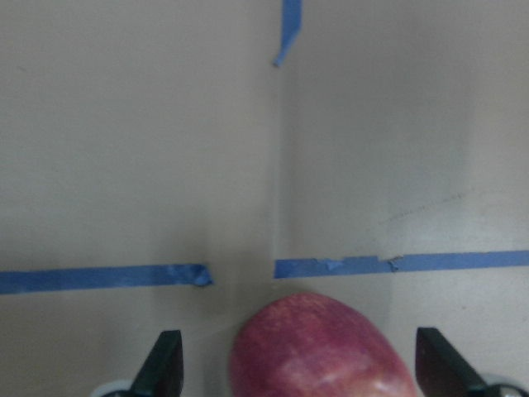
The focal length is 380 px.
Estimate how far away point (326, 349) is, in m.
0.151
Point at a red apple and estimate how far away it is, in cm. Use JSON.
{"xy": [307, 346], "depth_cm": 15.3}
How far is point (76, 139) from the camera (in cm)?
16.1
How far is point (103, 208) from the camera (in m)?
0.167
